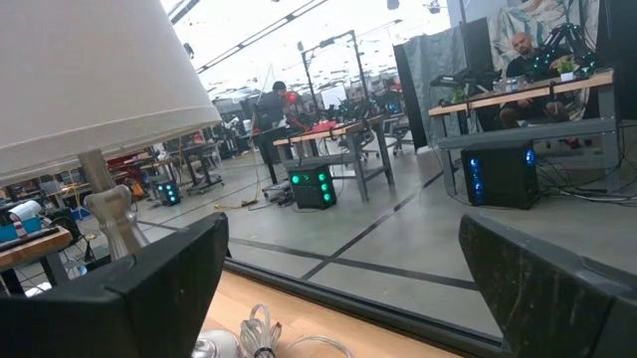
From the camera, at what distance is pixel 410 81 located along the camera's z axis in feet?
15.15

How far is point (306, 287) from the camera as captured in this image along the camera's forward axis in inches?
19.07

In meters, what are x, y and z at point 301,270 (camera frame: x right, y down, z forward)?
(-0.120, 0.696, 2.452)

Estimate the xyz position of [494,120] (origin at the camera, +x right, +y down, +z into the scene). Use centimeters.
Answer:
(167.9, -55.2, 305.0)

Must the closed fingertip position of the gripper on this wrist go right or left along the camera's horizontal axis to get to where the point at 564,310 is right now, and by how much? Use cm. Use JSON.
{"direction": "right", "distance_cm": 4.2}

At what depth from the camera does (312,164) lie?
3.69 m

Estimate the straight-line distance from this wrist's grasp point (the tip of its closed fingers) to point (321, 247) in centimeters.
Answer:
273.3

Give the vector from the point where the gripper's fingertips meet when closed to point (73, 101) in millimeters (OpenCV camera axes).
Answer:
(-167, -68, 97)

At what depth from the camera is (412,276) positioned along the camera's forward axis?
200.7 cm

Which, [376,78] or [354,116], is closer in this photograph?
[354,116]

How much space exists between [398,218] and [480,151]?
89.4cm

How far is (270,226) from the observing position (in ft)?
12.10

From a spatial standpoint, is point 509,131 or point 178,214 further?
point 178,214

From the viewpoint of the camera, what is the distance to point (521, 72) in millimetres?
2648

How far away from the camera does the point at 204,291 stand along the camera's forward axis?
0.09 metres

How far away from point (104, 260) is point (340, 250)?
1.67m

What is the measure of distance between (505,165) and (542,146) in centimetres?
78.7

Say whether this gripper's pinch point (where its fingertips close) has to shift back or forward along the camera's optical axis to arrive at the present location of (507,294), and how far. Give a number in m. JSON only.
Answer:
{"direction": "back", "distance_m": 0.025}

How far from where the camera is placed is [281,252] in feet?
9.46

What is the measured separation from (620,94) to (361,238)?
2.19m

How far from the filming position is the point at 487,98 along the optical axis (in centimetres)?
243.9

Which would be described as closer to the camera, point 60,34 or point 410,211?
point 60,34

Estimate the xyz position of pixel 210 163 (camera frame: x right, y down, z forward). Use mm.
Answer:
(-1968, -287, 5994)

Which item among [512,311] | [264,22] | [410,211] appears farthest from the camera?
[264,22]

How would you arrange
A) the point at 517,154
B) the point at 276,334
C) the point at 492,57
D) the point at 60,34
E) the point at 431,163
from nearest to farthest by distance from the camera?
the point at 60,34
the point at 276,334
the point at 517,154
the point at 492,57
the point at 431,163

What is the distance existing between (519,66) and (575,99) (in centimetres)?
49.9

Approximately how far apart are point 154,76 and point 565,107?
10.392ft
